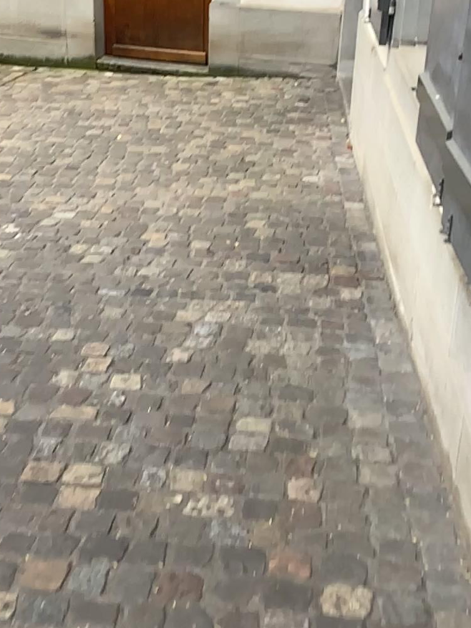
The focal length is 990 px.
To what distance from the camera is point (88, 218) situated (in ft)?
14.2

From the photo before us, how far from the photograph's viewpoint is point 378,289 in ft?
11.9

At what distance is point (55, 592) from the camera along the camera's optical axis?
6.91ft

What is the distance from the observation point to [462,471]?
2304mm

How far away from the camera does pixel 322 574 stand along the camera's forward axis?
7.12 ft

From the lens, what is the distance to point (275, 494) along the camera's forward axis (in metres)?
2.44

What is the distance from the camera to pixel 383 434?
2713 millimetres

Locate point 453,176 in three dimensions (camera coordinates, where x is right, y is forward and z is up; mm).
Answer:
(512, 2347, 323)

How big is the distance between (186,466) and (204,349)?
2.28 feet

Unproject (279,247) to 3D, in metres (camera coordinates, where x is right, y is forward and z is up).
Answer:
(0.18, 4.00, 0.27)

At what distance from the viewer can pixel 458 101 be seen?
220 centimetres

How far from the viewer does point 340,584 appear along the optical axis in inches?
84.4

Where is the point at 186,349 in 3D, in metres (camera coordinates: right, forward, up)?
(-0.16, 3.19, -0.11)
